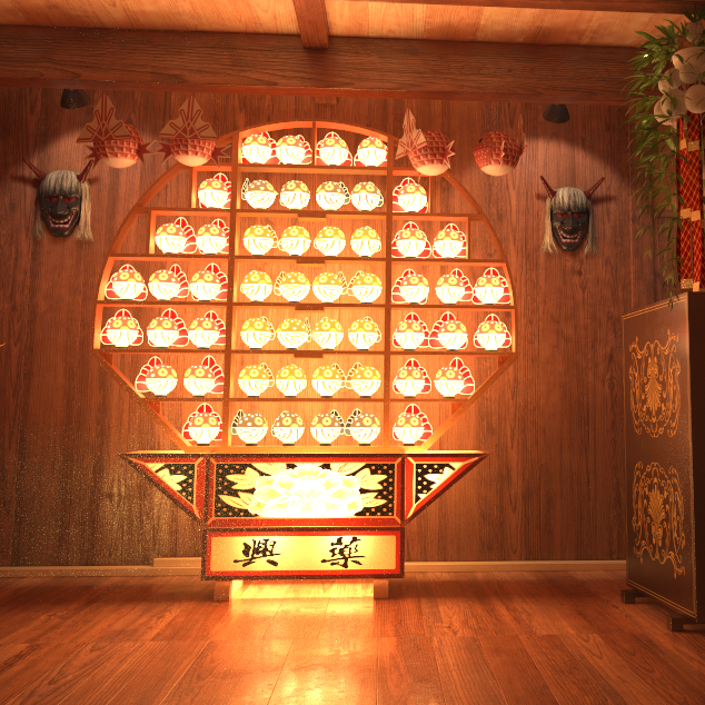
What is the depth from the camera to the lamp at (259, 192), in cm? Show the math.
Edge pixels: (241, 194), (277, 194)
Actual span parallel to the image plane ≈ 17.0 cm
Span in pixels = 277 - 241 = 36 px
Focal length ≈ 980 px
Depth = focal length × actual span / span in pixels = 980 × 17.0 / 36 = 462.8 cm
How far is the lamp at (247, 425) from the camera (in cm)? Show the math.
Edge pixels: (231, 427), (268, 427)
Actual span parallel to the image plane ≈ 17.2 cm
Span in pixels = 268 - 231 = 37 px
Depth = focal length × actual span / span in pixels = 980 × 17.2 / 37 = 455.6 cm
